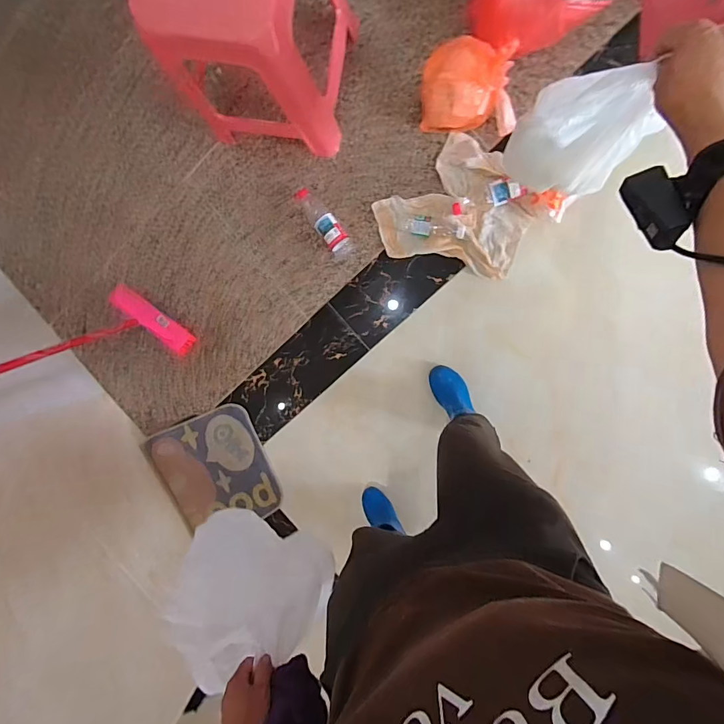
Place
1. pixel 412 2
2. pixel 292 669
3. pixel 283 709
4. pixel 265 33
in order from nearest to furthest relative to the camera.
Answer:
1. pixel 283 709
2. pixel 292 669
3. pixel 265 33
4. pixel 412 2

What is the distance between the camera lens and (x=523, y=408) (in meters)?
1.276

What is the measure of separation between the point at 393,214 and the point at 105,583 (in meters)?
1.205

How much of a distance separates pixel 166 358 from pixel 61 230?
1.714ft

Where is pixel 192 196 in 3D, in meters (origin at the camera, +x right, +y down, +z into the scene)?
(-0.516, -0.506, 1.268)

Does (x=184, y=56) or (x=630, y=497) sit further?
(x=630, y=497)

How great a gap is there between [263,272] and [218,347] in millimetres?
279

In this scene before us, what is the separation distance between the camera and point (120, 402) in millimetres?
1383

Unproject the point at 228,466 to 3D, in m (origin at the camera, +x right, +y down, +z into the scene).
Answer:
(-0.440, 0.345, 1.376)

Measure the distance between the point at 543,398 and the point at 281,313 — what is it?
83.9 cm

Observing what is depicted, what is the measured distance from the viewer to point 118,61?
127.3cm

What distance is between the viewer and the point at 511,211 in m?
1.157

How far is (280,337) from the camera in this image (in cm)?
130.5

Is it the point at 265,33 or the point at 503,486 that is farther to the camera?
the point at 265,33

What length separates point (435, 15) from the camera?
1133mm

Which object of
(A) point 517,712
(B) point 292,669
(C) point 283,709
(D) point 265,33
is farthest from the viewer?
(D) point 265,33

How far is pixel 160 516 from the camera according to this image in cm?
121.0

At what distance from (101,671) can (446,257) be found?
4.175 ft

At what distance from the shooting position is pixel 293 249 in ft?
4.130

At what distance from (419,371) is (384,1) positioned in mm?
1038

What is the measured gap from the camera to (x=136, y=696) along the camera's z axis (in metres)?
0.882

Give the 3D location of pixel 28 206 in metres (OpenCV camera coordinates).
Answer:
(-1.060, -0.495, 1.316)

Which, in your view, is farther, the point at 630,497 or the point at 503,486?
the point at 630,497
